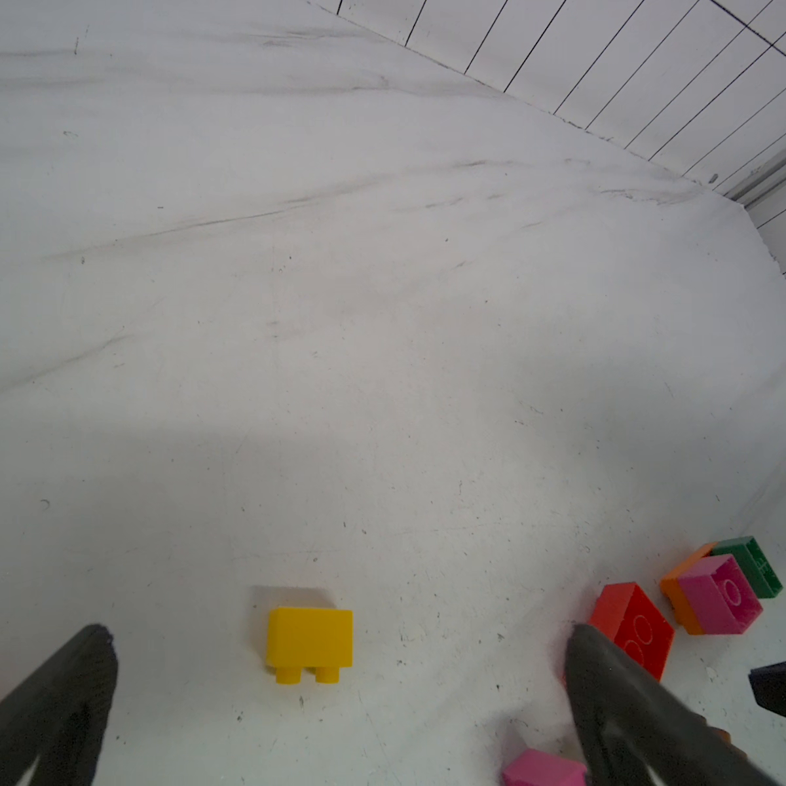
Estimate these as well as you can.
Was the camera aimed too far right to have the green brick @ (744, 549) centred?
Answer: No
Stitching this image onto the right end of a panorama, would the pink brick @ (718, 591) sit nearer the stitch line than the far edge?
Answer: No
